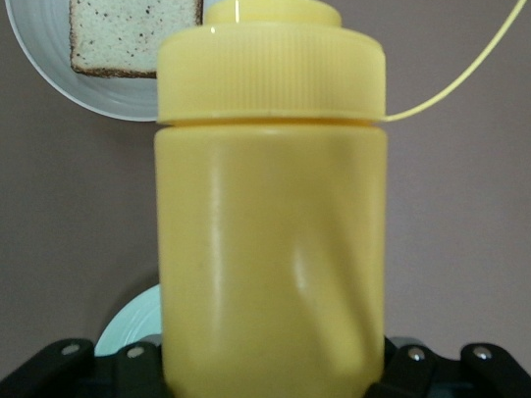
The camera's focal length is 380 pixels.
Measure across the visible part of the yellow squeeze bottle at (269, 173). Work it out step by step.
True size ≈ 5.5 cm
Edge pixels: (156, 173), (385, 173)
Apparent size = 385 - 156 = 229 px
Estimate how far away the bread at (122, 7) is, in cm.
29.9
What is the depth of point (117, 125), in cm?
32.7
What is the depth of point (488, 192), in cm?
36.7
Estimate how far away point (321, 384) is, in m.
0.09
